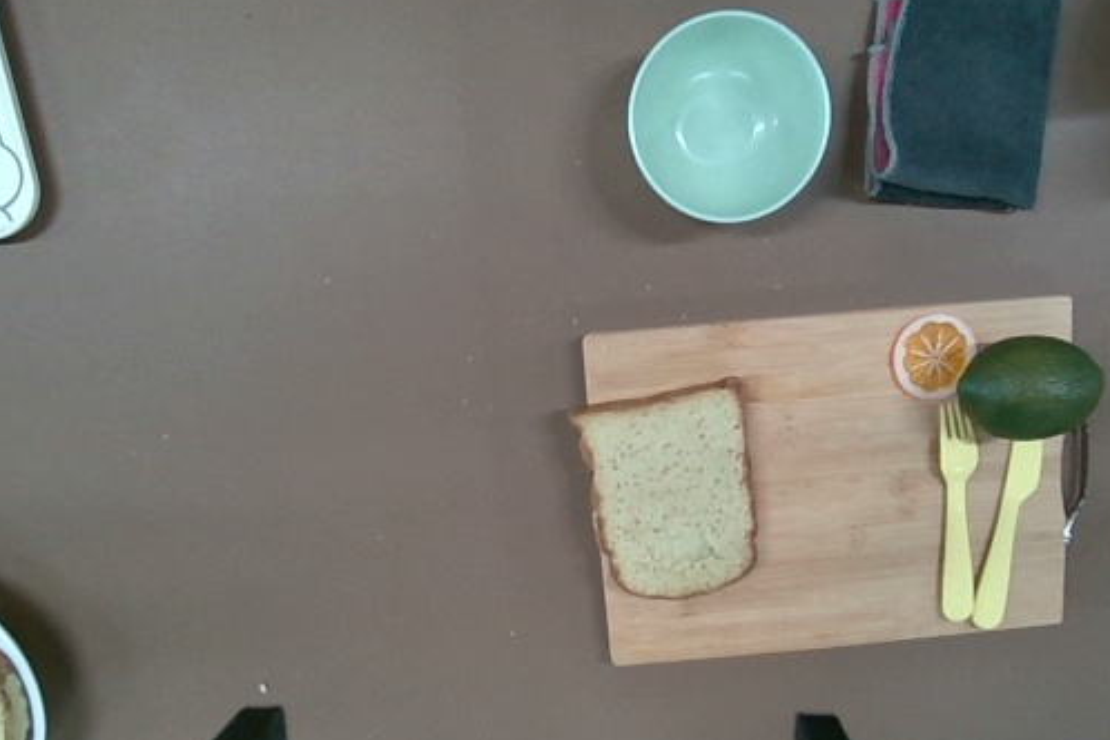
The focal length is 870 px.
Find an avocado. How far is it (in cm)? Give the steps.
Pixel: (1028, 384)
Edge pixels: (1029, 335), (1029, 437)
Size in pixels = 437 - 335 = 102 px
Actual size: about 6.4 cm
Depth = focal length * actual size / size in pixels = 870 * 6.4 / 102 = 54.6 cm
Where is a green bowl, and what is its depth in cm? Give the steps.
Pixel: (729, 105)
Edge pixels: (729, 12), (729, 221)
Size in pixels = 221 - 12 = 209 px
Actual size: about 12.0 cm
Depth = focal length * actual size / size in pixels = 870 * 12.0 / 209 = 50.0 cm
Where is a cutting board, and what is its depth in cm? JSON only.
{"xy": [850, 493], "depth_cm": 59.8}
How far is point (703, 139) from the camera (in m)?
0.55
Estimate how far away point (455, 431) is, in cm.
59.7
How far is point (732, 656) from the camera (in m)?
0.63
